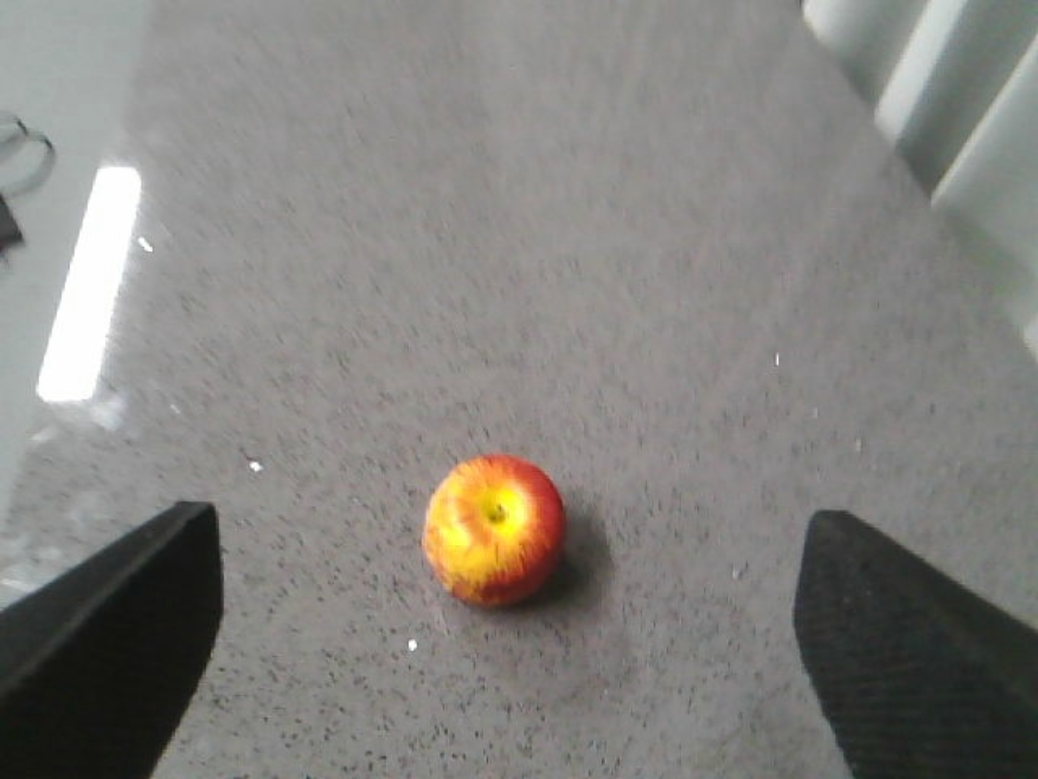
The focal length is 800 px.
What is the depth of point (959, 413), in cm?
51.8
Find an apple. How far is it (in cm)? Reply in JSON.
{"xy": [495, 529], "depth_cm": 38.5}
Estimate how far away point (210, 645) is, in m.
0.11
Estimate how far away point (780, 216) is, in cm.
62.2
